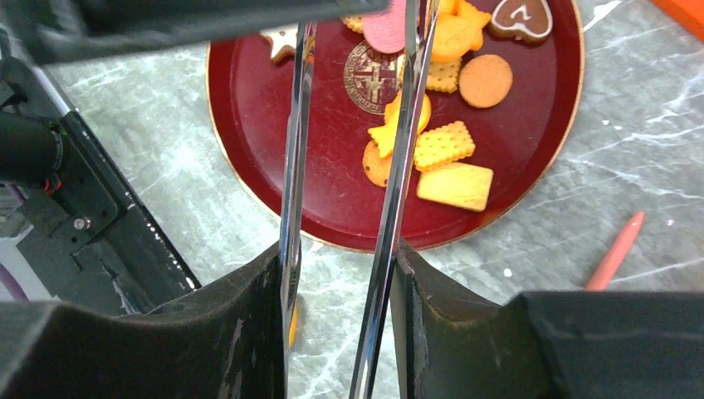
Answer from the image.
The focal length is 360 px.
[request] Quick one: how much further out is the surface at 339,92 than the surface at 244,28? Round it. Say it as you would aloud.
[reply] twenty-three centimetres
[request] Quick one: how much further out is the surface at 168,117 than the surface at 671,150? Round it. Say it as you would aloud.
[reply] six centimetres
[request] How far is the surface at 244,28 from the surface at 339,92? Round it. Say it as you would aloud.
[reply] twenty-three centimetres
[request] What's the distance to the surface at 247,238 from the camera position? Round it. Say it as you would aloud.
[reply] thirty-three centimetres
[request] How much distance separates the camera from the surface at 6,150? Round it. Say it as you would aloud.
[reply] twenty-nine centimetres
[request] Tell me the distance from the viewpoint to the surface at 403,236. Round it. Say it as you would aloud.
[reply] thirty-one centimetres
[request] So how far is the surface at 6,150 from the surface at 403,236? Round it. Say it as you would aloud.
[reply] thirty-three centimetres
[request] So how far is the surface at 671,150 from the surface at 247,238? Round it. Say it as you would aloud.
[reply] thirty-six centimetres
